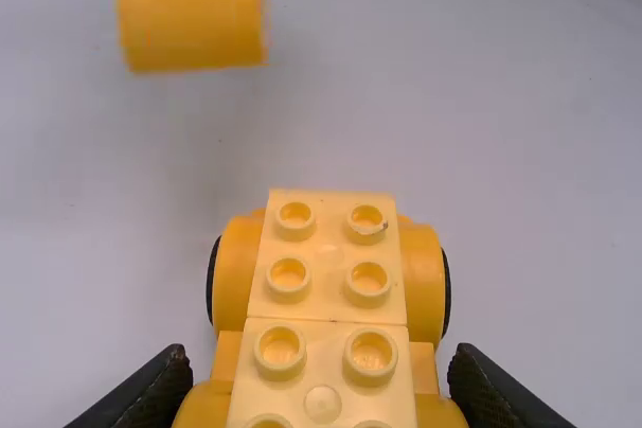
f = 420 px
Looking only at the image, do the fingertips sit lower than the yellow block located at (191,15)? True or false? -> true
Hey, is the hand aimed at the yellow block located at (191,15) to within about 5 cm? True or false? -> false
